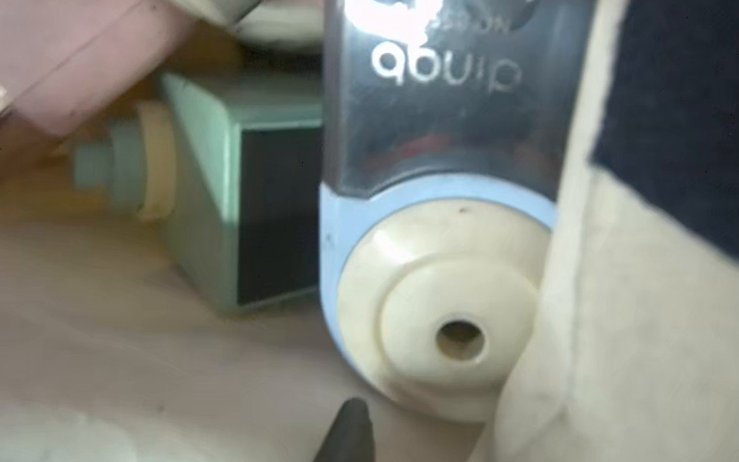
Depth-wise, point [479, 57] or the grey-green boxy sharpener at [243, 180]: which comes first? point [479, 57]
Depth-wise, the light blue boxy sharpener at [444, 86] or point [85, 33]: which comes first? the light blue boxy sharpener at [444, 86]
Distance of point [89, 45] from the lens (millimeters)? 134 millimeters
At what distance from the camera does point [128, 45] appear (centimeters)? 13.7 centimeters
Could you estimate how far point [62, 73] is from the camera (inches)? 5.4 inches
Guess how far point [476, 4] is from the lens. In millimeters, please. 85 millimeters
